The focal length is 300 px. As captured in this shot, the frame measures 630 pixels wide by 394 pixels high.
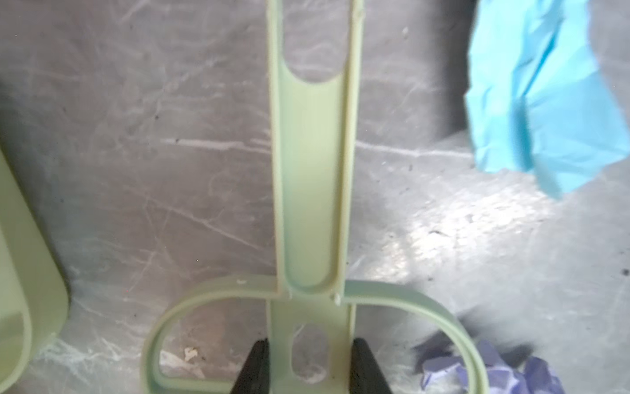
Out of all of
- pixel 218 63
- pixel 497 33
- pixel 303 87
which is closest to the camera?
pixel 303 87

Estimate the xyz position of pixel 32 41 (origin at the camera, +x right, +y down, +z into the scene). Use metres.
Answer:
(-0.104, -0.054, 0.107)

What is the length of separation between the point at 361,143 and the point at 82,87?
0.107 m

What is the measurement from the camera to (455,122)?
0.356 ft

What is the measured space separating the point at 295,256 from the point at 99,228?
97mm

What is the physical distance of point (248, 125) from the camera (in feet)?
0.366

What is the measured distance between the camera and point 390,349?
0.442 feet

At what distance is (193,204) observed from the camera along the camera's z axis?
0.120 metres

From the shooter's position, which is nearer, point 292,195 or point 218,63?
point 292,195

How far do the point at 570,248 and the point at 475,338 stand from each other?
50 mm

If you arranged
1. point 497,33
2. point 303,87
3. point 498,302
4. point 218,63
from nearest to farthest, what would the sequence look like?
1. point 303,87
2. point 497,33
3. point 218,63
4. point 498,302

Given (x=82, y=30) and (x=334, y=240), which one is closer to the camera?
(x=334, y=240)

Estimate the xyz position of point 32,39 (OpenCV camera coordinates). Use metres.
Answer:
(-0.104, -0.054, 0.106)

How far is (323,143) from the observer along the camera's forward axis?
0.217ft

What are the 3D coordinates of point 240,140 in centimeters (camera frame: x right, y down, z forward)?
(-2.9, -2.0, 11.3)

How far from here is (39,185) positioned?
0.397ft

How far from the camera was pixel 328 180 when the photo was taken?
0.070 m

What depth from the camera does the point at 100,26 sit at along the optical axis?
0.105m

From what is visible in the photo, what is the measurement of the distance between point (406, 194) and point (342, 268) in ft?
0.166

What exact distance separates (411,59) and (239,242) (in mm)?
93

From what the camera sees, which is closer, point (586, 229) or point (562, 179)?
point (562, 179)

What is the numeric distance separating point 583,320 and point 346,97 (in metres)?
0.140

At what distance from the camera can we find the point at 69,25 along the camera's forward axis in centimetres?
10.5
